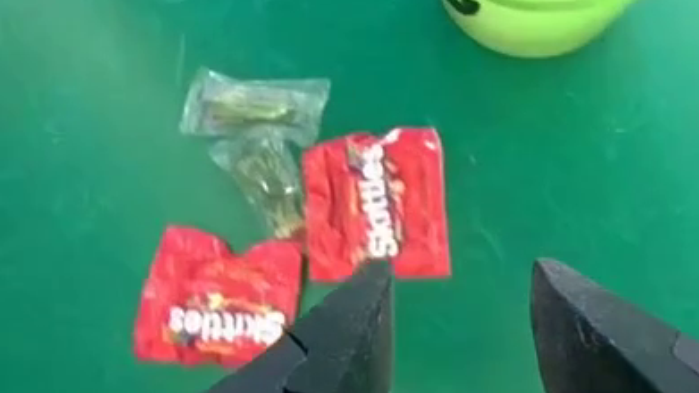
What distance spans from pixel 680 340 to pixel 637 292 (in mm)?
248

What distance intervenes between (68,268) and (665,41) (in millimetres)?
350

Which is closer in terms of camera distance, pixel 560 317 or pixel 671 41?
pixel 560 317

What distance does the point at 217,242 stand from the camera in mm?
310

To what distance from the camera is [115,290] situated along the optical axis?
318mm

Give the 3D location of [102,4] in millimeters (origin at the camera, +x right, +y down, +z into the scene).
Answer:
(-140, -111, 352)

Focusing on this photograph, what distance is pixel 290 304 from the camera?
0.976ft

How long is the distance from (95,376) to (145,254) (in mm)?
65

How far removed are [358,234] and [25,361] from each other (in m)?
0.180

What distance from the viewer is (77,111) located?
13.38 inches

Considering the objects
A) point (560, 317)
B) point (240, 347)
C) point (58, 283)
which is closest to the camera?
point (560, 317)

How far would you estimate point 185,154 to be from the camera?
328mm

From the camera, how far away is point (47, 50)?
1.147 ft

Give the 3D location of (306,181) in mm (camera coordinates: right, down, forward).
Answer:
(-21, -8, 307)

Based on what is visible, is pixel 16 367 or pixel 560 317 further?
pixel 16 367

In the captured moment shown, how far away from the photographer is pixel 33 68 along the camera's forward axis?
348 millimetres

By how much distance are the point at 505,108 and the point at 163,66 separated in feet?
0.632

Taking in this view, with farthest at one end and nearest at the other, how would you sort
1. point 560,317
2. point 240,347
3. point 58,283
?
point 58,283
point 240,347
point 560,317

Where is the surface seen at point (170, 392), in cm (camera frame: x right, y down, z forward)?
(-8.8, 9.8, 30.4)

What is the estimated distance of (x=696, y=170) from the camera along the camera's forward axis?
0.297m

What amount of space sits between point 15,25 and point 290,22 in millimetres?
158

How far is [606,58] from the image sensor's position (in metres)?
0.315

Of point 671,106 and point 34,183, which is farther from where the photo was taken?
point 34,183
